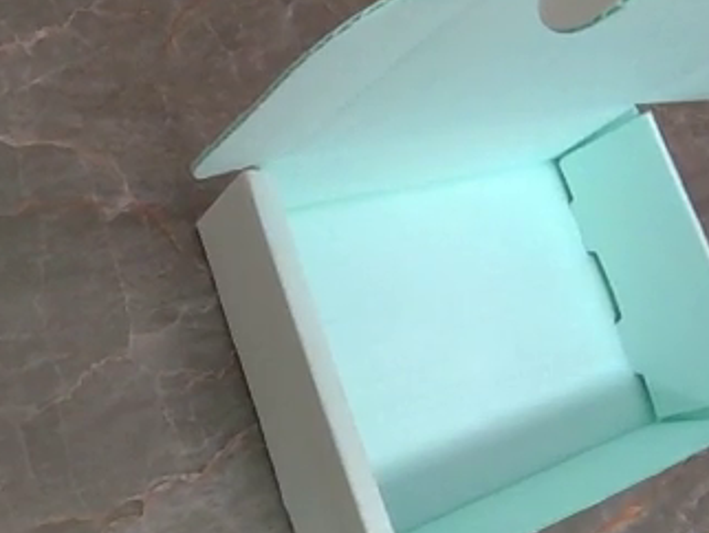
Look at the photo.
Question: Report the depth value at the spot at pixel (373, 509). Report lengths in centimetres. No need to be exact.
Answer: Approx. 20 cm

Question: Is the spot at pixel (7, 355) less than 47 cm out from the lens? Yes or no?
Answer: Yes

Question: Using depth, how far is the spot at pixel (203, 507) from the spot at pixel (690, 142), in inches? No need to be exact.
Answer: Approx. 10 in

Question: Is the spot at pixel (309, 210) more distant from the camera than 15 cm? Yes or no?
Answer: Yes

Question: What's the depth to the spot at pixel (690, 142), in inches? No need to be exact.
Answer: Approx. 15 in

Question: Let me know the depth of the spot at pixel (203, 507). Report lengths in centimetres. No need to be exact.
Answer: Approx. 22 cm

